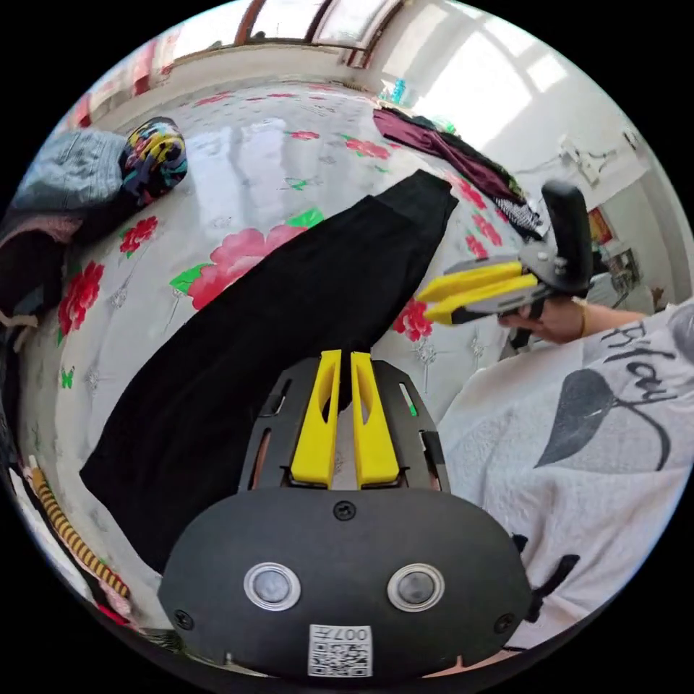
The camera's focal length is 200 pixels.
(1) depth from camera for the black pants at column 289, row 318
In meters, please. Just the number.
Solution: 0.241
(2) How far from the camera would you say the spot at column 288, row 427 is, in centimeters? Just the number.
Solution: 7.5
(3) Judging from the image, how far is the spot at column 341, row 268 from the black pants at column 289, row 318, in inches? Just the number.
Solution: 4.3
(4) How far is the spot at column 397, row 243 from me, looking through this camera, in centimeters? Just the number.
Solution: 33.1
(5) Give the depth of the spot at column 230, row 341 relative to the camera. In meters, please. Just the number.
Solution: 0.215
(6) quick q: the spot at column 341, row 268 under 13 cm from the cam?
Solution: No.
